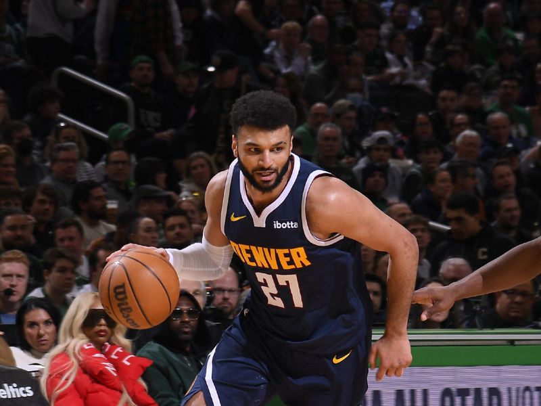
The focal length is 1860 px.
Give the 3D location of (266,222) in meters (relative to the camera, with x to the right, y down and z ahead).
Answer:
(-0.01, 0.08, 7.33)

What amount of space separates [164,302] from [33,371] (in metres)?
1.72

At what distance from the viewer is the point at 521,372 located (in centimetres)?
983

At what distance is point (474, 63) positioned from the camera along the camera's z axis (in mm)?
26703

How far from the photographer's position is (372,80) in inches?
950

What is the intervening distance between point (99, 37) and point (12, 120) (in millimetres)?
3696

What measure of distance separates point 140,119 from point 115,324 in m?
10.7

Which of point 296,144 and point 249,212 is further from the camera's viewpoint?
point 296,144

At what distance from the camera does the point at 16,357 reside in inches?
380

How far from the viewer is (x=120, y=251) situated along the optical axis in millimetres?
7977

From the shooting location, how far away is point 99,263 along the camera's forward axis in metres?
12.9

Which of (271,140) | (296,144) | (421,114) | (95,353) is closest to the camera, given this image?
(271,140)

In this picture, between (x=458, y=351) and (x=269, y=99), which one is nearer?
(x=269, y=99)

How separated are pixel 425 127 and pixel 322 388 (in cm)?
1399

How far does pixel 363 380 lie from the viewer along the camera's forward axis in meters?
7.87

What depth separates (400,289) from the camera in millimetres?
7344

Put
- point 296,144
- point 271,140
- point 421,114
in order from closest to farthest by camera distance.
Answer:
point 271,140
point 296,144
point 421,114

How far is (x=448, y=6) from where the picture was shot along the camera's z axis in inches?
1102

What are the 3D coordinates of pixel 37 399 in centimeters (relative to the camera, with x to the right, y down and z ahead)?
(-114, 96, 909)

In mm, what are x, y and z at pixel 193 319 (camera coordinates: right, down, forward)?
(-424, 636, 10172)

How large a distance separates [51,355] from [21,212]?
4560 millimetres

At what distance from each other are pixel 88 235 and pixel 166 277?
24.6ft

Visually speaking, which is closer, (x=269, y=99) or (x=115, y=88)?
(x=269, y=99)
